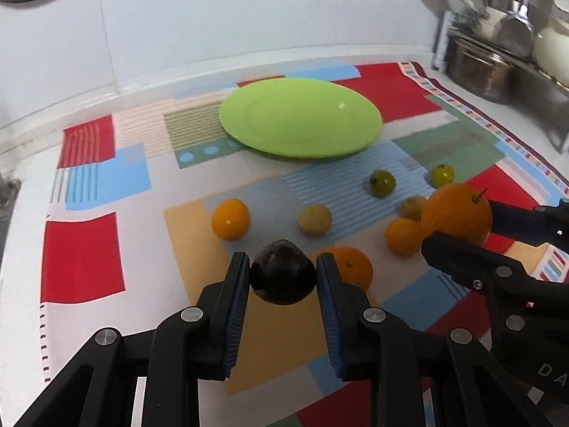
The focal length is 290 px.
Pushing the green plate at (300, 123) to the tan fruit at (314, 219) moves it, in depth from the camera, closer
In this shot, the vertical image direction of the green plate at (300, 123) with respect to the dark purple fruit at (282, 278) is up.
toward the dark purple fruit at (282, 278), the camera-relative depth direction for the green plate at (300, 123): closer
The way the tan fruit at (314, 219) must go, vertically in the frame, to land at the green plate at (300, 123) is up.
